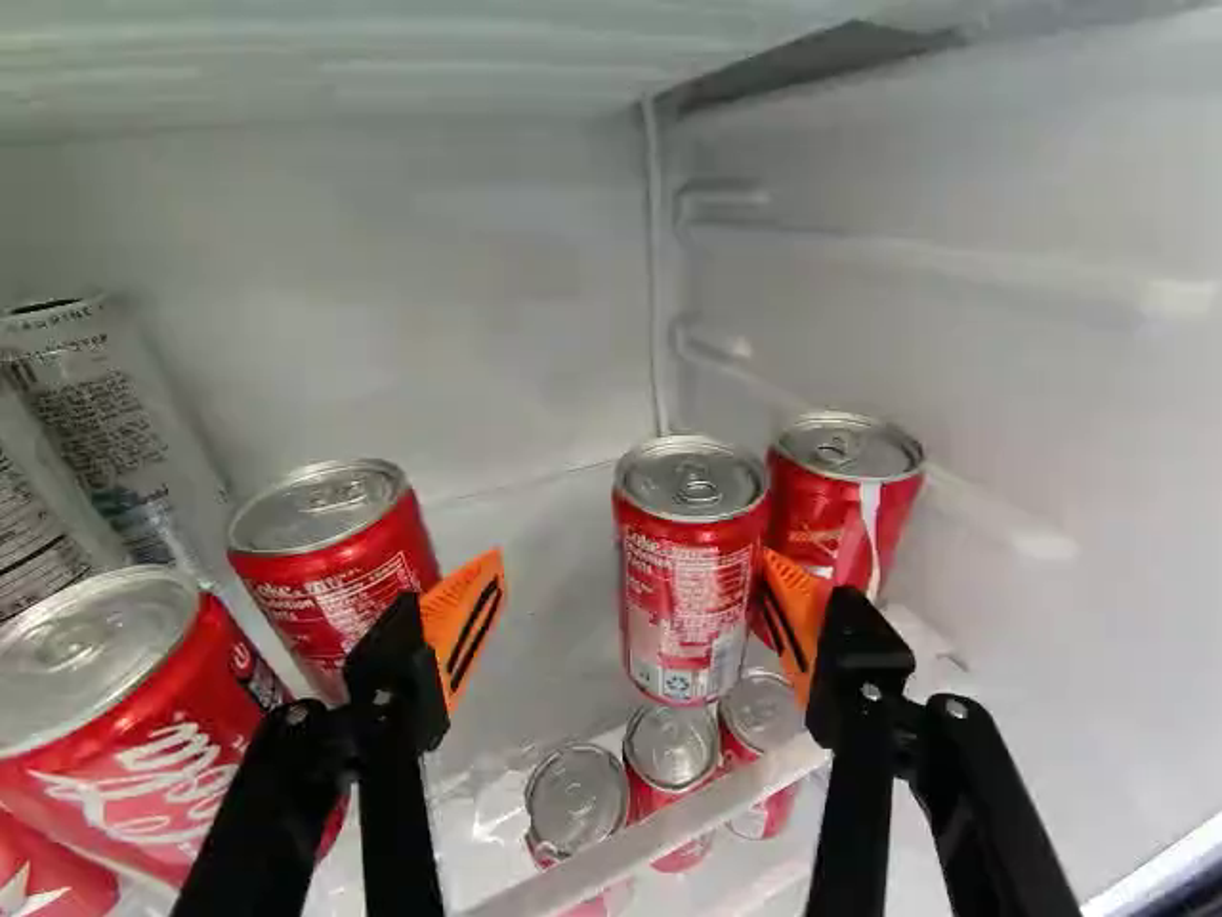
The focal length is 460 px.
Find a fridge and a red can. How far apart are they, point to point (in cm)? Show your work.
Fridge: at (485, 247), depth ≈ 29.2 cm
Red can: at (690, 501), depth ≈ 15.0 cm
Difference in the image plane ≈ 19.2 cm
Depth difference = 29.2 - 15.0 = 14.2 cm
Total distance = sqrt(difference in the image plane^2 + depth difference^2) = sqrt(19.2^2 + 14.2^2) = 23.9 cm
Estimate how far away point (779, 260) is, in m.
0.24
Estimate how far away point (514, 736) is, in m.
0.34
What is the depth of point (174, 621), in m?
0.11
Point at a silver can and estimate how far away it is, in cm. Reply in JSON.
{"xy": [146, 438], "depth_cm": 21.5}
